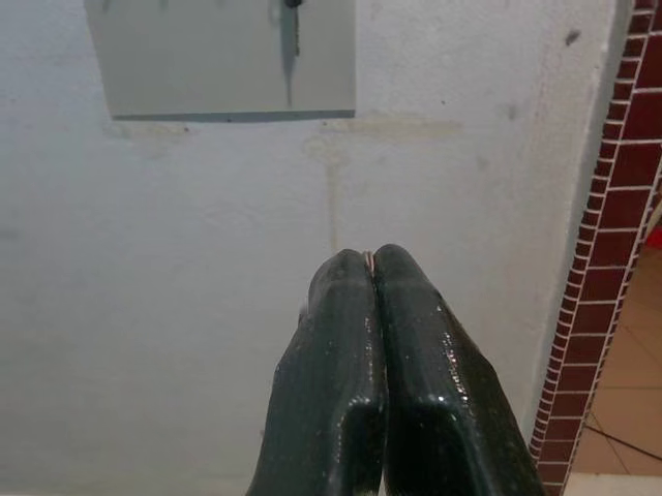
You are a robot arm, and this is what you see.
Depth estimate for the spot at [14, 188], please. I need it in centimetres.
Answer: Around 55.2cm.
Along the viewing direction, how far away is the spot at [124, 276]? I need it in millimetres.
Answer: Around 602mm.
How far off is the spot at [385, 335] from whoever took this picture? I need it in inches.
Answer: Around 2.7in.
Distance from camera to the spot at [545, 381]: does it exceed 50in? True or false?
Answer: False.
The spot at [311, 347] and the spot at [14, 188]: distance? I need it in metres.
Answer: Around 0.650m.
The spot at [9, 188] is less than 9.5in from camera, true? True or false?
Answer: False.
